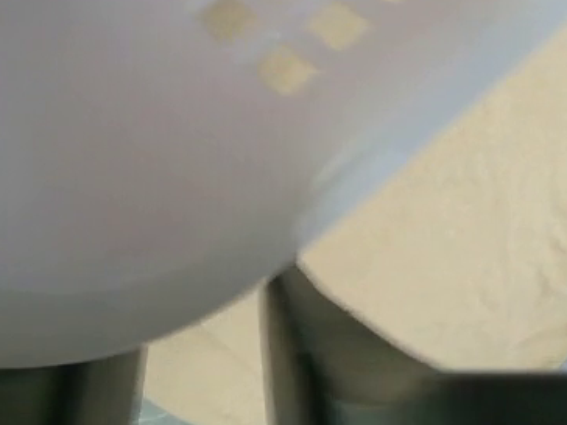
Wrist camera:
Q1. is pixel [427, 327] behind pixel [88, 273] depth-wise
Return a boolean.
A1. true

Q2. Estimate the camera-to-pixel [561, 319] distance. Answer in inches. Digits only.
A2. 24.2

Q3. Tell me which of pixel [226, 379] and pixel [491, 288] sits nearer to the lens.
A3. pixel [226, 379]

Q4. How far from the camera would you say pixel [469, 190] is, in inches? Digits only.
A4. 13.8

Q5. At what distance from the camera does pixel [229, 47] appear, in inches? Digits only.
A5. 3.8

